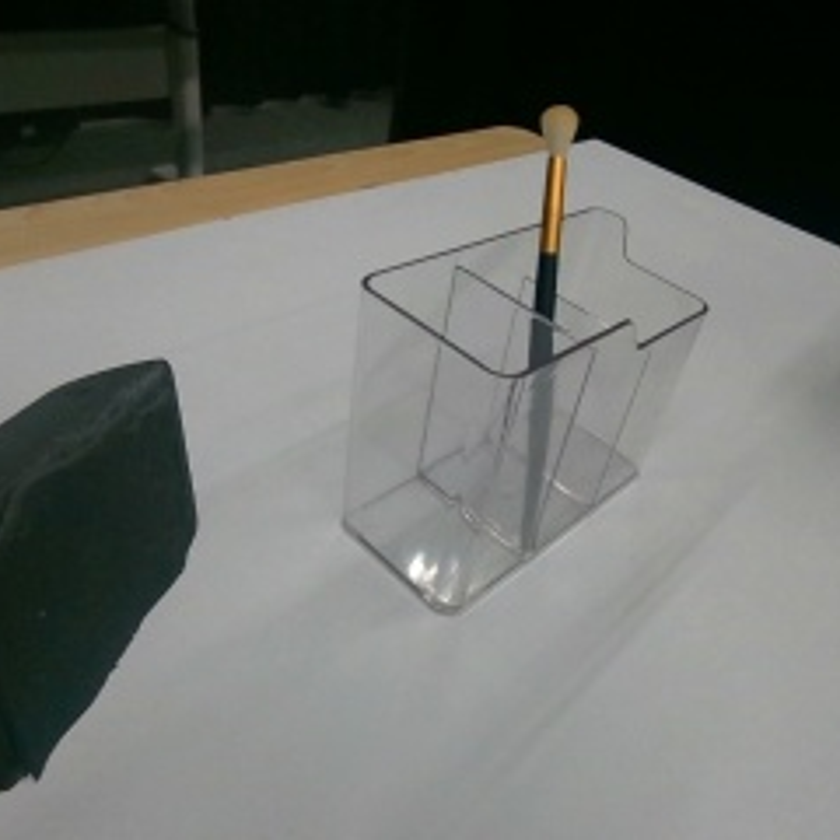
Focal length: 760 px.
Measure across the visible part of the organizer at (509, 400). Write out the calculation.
True size: about 15.3 cm
Edges: (344, 526), (624, 257)
Apparent size = sqrt((624 - 344)^2 + (526 - 257)^2) = 388 px
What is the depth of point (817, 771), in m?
0.240
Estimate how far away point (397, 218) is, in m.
0.504
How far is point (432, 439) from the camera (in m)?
0.228
